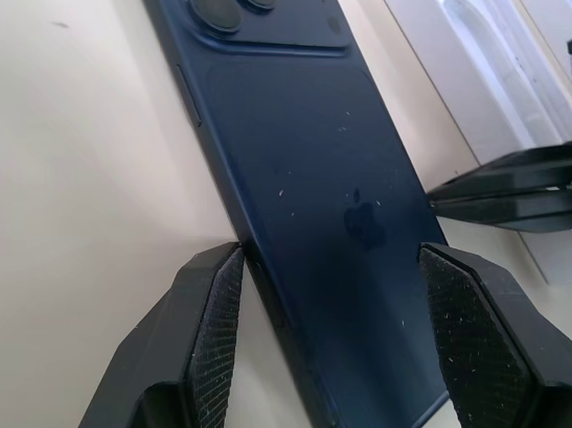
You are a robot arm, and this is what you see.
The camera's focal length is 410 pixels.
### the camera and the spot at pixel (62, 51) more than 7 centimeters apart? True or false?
True

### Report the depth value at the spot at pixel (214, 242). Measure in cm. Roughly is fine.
10 centimeters

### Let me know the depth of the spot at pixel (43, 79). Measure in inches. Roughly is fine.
4 inches

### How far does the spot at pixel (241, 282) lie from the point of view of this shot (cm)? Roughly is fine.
10 centimeters

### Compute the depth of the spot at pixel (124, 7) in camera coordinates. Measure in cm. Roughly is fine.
11 centimeters

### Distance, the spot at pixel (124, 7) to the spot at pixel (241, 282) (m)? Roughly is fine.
0.08 meters

